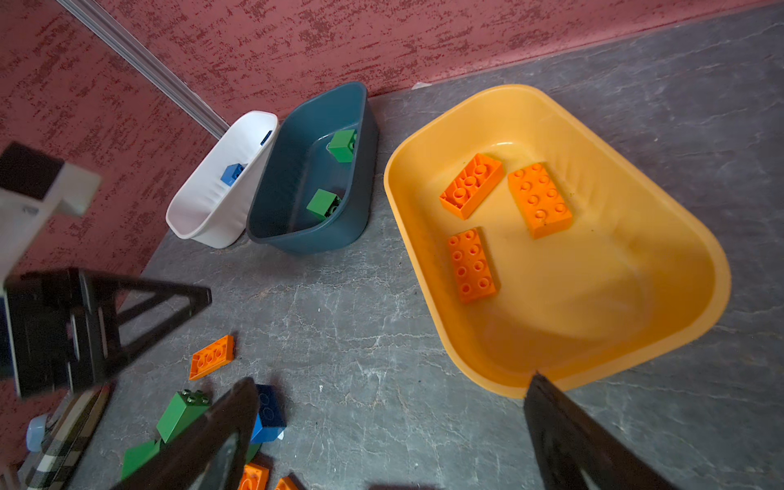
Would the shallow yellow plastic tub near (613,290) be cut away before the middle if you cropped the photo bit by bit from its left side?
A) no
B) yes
A) no
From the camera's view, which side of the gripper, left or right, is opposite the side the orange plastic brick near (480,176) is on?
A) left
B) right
A) left
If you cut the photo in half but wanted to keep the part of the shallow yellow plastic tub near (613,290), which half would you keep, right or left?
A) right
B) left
A) right
